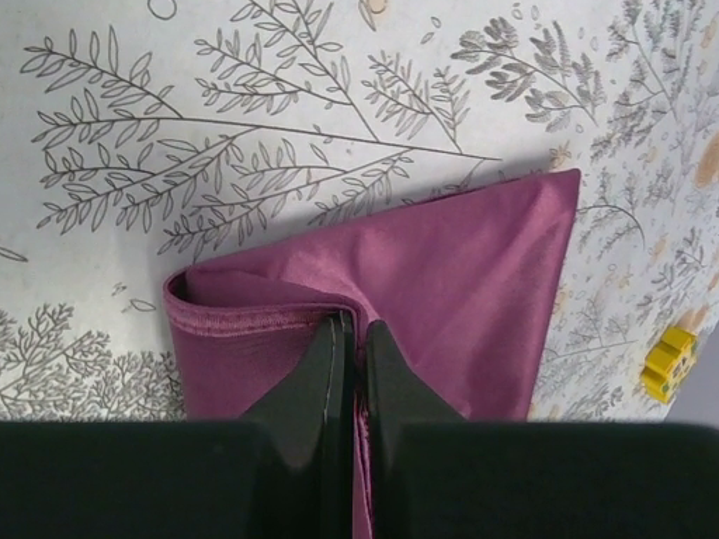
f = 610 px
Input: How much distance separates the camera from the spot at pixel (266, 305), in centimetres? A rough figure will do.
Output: 15 cm
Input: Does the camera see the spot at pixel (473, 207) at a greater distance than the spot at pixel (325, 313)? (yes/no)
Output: yes
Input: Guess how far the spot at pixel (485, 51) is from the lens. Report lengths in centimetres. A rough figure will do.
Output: 20 cm
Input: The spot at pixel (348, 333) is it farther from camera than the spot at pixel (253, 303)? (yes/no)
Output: no
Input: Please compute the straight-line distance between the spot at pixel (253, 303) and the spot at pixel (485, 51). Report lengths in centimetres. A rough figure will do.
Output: 12 cm
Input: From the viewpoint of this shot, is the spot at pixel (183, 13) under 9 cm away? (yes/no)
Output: no
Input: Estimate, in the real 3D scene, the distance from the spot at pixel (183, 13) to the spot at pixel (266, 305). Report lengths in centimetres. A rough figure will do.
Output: 7 cm
